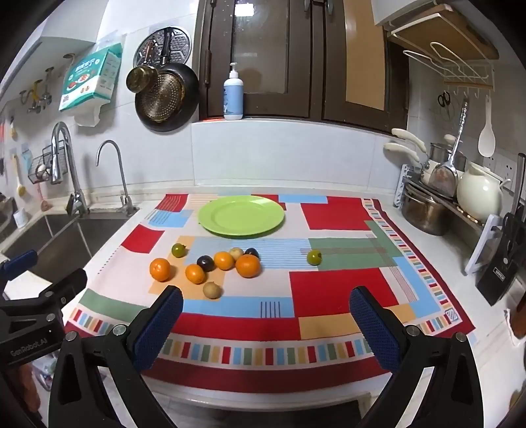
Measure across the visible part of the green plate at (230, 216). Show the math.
Real size ~ 21.6 cm
Edges: (198, 215), (284, 215)
Size in pixels = 284 - 198 = 86 px
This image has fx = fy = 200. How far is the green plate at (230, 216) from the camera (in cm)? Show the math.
Depth = focal length * real size / size in pixels = 200 * 21.6 / 86 = 50.2 cm
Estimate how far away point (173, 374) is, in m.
0.18
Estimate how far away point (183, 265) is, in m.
0.36
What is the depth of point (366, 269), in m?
0.36
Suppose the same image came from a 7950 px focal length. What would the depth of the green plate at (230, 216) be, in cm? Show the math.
Depth = focal length * real size / size in pixels = 7950 * 21.6 / 86 = 1996.7 cm
